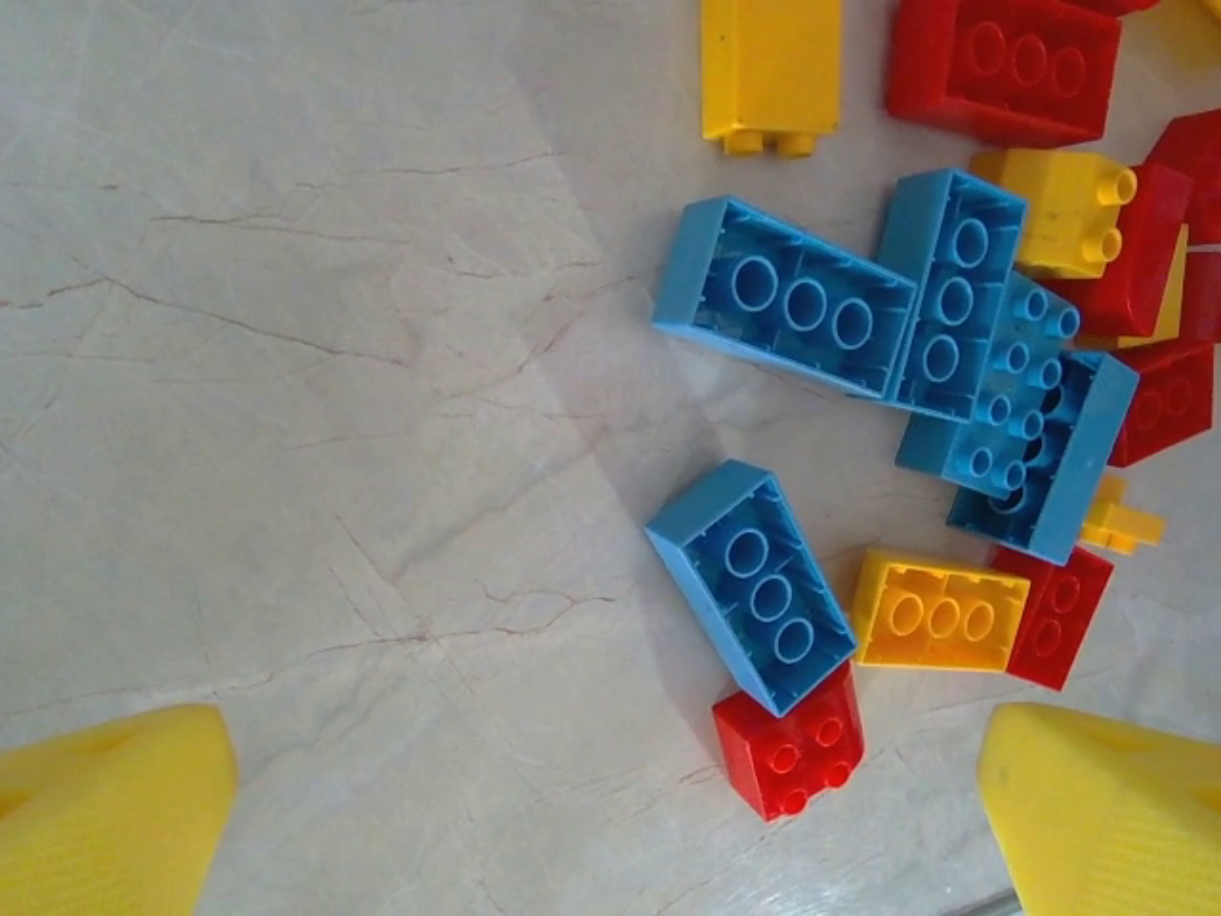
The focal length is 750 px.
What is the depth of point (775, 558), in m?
0.21
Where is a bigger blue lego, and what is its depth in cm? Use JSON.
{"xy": [727, 539], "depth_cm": 18.9}
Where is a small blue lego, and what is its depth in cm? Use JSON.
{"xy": [977, 453], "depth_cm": 21.5}
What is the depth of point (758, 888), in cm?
24.8
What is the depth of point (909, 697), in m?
0.26
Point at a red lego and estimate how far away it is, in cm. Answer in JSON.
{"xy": [783, 762], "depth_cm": 21.1}
